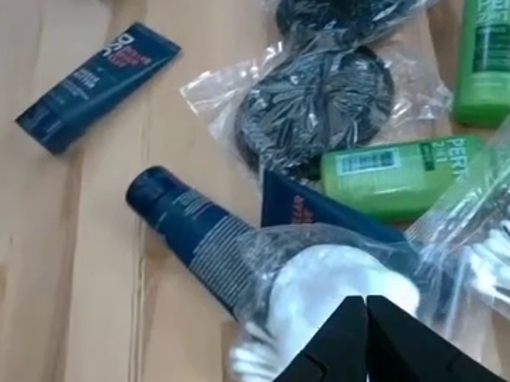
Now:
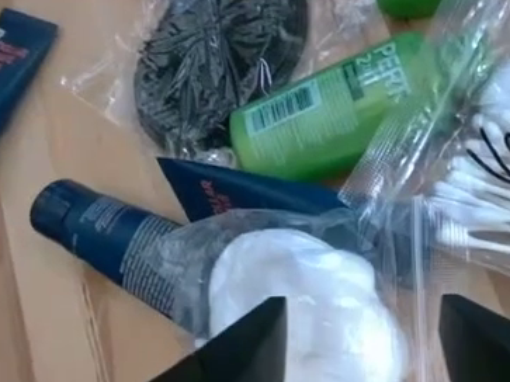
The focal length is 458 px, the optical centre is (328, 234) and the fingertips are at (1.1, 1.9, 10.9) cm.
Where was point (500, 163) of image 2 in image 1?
out of view
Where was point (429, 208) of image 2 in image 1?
[469, 260]
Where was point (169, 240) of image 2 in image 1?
[259, 235]
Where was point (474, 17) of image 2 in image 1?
out of view
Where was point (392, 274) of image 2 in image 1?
[435, 301]
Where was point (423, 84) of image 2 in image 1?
[479, 173]
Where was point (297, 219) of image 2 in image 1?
[370, 242]
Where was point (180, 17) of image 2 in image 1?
[294, 73]
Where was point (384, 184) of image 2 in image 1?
[438, 235]
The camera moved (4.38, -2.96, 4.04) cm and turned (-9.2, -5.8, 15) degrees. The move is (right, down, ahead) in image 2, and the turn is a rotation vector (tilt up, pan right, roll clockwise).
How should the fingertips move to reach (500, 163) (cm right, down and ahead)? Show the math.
In image 1: out of view, so can't triangulate
Estimated depth ≈ 14.3 cm
Right of the camera = (x - centre x) · depth / focal length = (500 - 328) · 14.3 / 458 = 5.4 cm
Down from the camera = (y - centre y) · depth / focal length = (163 - 234) · 14.3 / 458 = -2.2 cm
From the fingertips = (right, down, depth) - fingertips = (5.4, -2.2, 14.3) - (1.1, 1.9, 10.9) = (4.3, -4.1, 3.4) cm
If I closed now, would that point be between the fingertips? no
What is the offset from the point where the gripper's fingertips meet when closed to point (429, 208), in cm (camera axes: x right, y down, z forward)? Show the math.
In image 1: (469, 260)
Lens distortion: small
With the camera's turn undone = (469, 260) rotated by (9.2, 5.8, -15) degrees = (515, 141)
Parallax in x = 515 - 429 = 86 px
Pixels from centre = 515 - 328 = 187 px
Depth = (focal length · move right - pixels from centre · move ahead) / parallax = (458 · 4.38 - 187 · 4.04) / 86 = (2006.04 - 755.48) / 86 = 1250.56 / 86 = 14.5 cm
Right of the camera = (x - centre x) · depth / focal length = (429 - 328) · 14.5 / 458 = 3.2 cm
Down from the camera = (y - centre y) · depth / focal length = (208 - 234) · 14.5 / 458 = -0.8 cm
From the fingertips = (right, down, depth) - fingertips = (3.2, -0.8, 14.5) - (1.1, 1.9, 10.9) = (2.1, -2.7, 3.6) cm
If I closed now, would that point be between the fingertips? no
